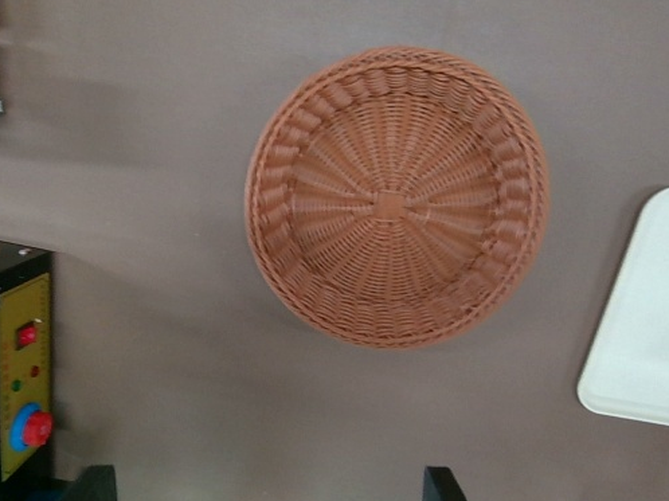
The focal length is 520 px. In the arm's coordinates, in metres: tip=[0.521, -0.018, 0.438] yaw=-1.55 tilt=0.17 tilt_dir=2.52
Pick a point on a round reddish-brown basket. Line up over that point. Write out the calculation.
Round reddish-brown basket: at (396, 183)
Where the gripper would land: (338, 240)
Gap right in the image ≈ 0.060 m
Gap up in the image ≈ 0.060 m
Image right, in the arm's axes = (cos(yaw), sin(yaw)) = (cos(-1.55), sin(-1.55)) = (0.021, -1.000)
Image up, in the arm's axes = (-sin(yaw), cos(yaw)) = (1.000, 0.021)
Move = gap right · image right + gap up · image up = 0.060 · (0.021, -1.000) + 0.060 · (1.000, 0.021) = (0.061, -0.059) m
Target = tip + move = (0.521, -0.018) + (0.061, -0.059) = (0.582, -0.077) m
Distance to move = √(0.061² + (-0.059)²) = 0.085 m
Already lined up (within 0.02 m)? 0.085 ≥ 0.02, so no
